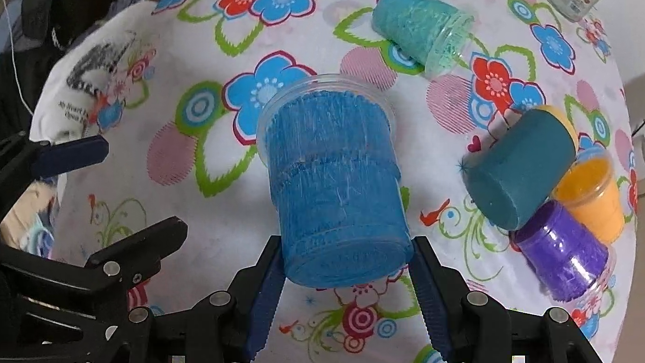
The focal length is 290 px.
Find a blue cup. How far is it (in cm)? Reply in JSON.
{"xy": [332, 187], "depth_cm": 10.1}
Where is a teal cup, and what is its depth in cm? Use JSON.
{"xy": [421, 31], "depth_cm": 21.2}
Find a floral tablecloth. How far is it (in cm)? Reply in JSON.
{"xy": [303, 321], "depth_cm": 19.8}
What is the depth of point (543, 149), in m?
0.190
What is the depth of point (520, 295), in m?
0.211
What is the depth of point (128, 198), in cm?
21.1
